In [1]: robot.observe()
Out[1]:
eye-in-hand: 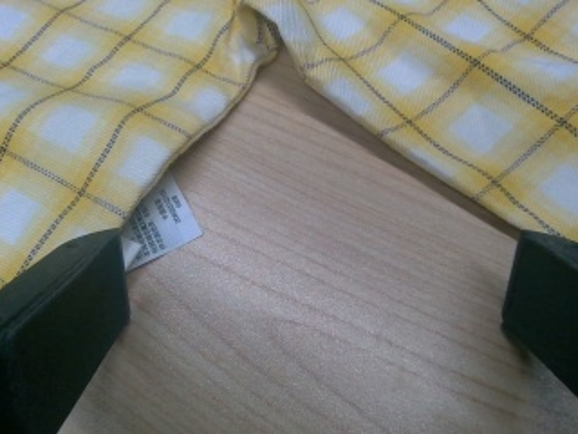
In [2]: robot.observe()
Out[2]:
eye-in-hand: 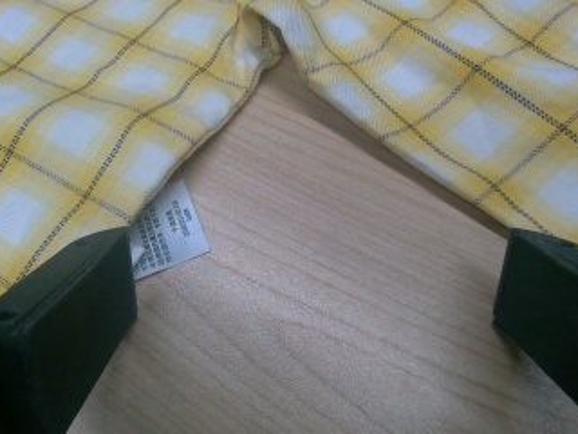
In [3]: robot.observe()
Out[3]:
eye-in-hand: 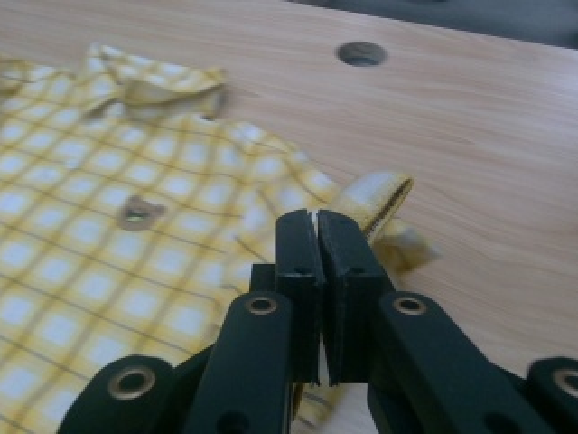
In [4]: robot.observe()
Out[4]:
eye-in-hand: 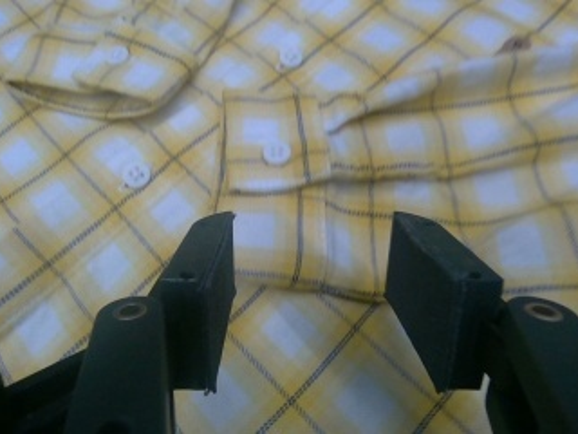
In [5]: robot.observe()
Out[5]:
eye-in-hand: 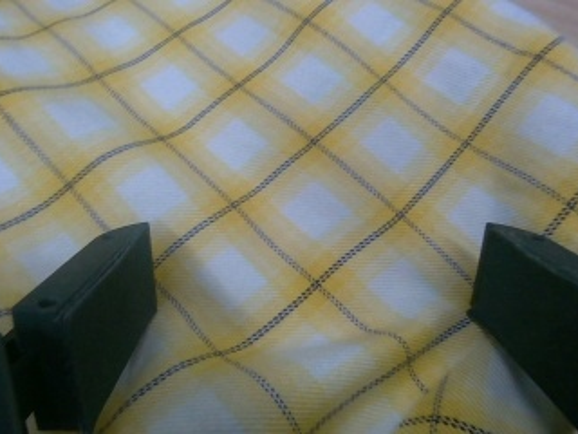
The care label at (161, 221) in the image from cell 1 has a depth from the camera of 0.107 meters.
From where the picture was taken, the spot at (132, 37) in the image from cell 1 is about 0.139 meters away.
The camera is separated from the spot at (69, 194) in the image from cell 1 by 0.108 meters.
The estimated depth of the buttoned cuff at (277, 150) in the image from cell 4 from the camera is 0.148 meters.
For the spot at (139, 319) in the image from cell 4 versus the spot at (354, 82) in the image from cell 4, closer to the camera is the spot at (139, 319) in the image from cell 4.
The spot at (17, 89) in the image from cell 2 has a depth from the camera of 0.129 meters.
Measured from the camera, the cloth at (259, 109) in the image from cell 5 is 0.137 meters away.
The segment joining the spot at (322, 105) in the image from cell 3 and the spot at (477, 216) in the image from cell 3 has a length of 0.151 meters.
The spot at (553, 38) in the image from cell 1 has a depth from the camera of 0.126 meters.
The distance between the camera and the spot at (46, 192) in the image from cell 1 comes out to 0.110 meters.
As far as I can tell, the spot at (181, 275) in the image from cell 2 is 0.101 meters from the camera.
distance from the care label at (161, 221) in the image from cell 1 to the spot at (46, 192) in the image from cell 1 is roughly 0.035 meters
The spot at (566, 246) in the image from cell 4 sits 0.136 meters from the camera.
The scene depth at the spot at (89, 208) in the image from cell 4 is 0.149 meters.
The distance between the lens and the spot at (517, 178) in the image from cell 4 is 0.147 meters.
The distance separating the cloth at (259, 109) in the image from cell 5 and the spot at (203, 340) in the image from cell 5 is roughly 0.081 meters.
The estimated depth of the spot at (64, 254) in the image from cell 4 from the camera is 0.142 meters.
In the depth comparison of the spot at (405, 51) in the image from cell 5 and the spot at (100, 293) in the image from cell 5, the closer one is the spot at (100, 293) in the image from cell 5.
